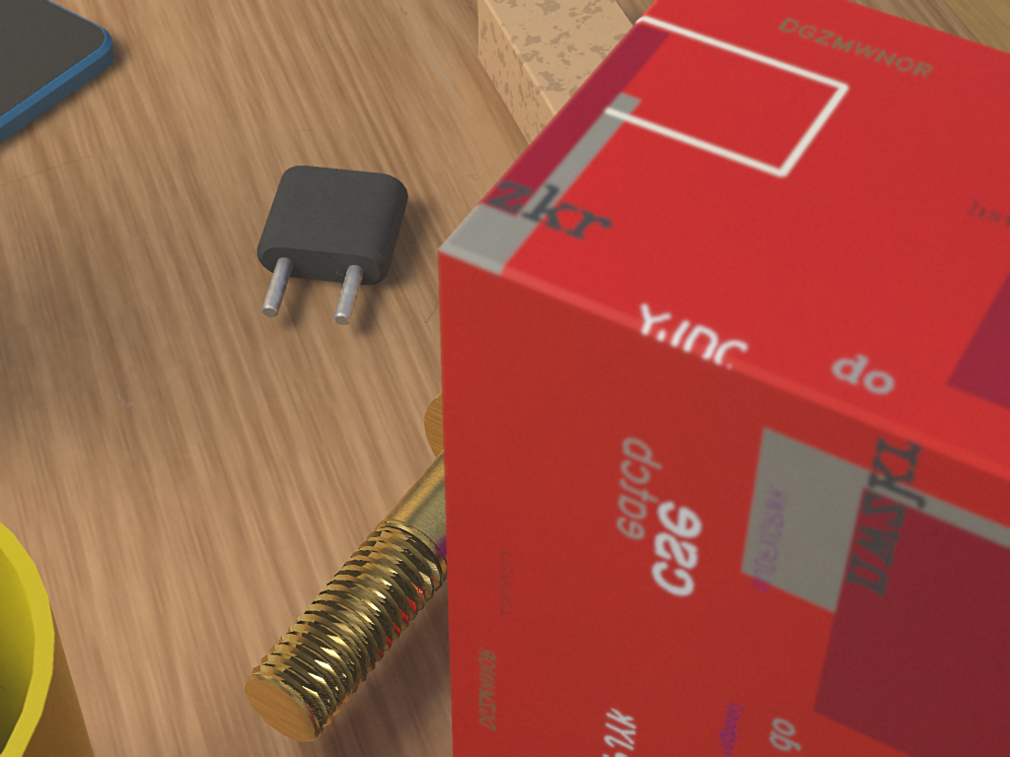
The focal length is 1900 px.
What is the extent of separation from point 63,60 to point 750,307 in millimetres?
403

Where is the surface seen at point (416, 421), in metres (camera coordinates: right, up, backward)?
(-0.022, -0.011, -0.477)

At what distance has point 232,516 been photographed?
456 mm

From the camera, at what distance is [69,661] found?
427 mm

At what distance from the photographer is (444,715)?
418 millimetres

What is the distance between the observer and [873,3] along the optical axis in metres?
0.596

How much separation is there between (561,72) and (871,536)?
345 millimetres

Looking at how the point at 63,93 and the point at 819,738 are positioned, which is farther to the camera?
the point at 63,93

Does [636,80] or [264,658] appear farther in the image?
[264,658]

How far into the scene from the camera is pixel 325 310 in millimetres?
503

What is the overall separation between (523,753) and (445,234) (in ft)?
0.886

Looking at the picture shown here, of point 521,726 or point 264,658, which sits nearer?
point 521,726

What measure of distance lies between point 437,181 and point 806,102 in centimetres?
32.1

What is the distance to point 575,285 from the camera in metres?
0.202

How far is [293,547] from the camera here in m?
0.449

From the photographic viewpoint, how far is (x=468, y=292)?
0.684 feet

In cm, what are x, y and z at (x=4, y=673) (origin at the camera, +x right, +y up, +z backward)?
(-9.2, -5.4, -35.1)

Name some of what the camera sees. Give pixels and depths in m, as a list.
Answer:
- charger (330, 232): 0.502 m
